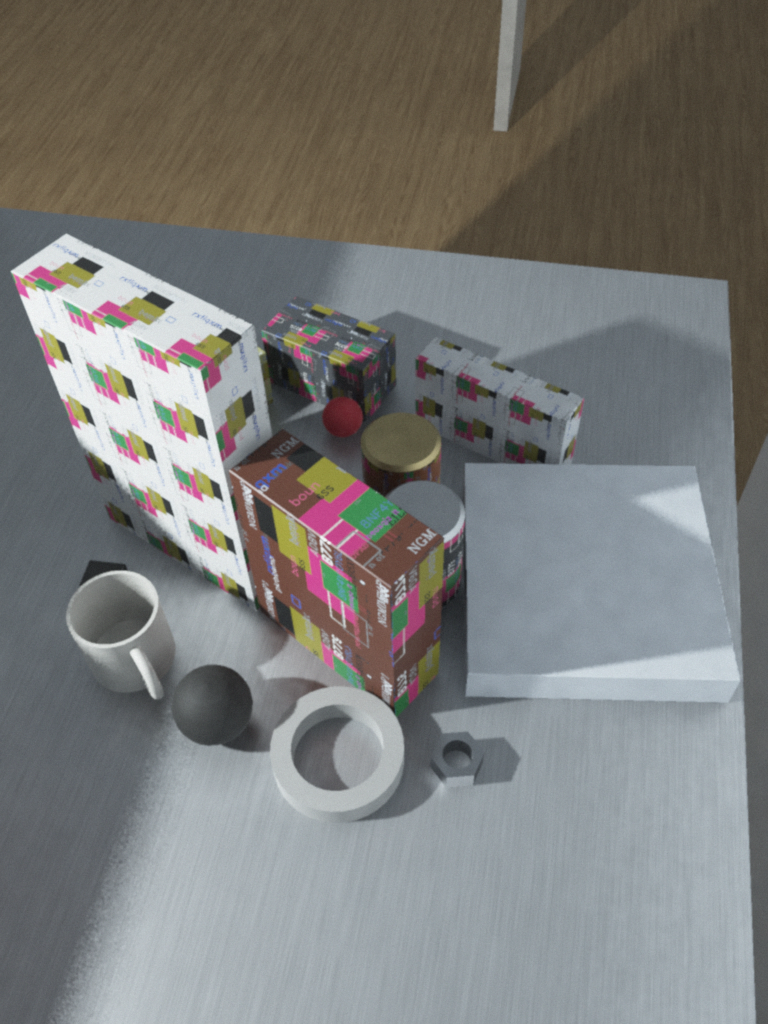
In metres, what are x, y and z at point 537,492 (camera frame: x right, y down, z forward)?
(0.148, -0.019, 0.931)

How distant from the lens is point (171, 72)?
3136mm

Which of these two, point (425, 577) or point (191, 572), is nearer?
point (425, 577)

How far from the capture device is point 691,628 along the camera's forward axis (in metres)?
0.833

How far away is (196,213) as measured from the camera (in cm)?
265.1

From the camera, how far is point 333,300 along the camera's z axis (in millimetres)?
1178

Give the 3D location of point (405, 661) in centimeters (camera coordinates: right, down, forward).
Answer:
(1.7, 12.0, 77.4)

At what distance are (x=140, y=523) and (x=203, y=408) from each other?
271 mm

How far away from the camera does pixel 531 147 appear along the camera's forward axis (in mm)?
2815

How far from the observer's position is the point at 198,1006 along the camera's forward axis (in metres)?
0.695

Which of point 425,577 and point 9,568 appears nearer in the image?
point 425,577

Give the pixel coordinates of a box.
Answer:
(342,568)

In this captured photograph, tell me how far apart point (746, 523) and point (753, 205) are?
1.524 meters

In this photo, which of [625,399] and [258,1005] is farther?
[625,399]

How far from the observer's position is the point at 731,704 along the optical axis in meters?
0.832

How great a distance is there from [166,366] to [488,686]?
37.8 cm

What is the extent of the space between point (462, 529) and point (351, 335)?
29.6 cm

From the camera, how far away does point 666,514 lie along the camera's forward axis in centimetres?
91.1
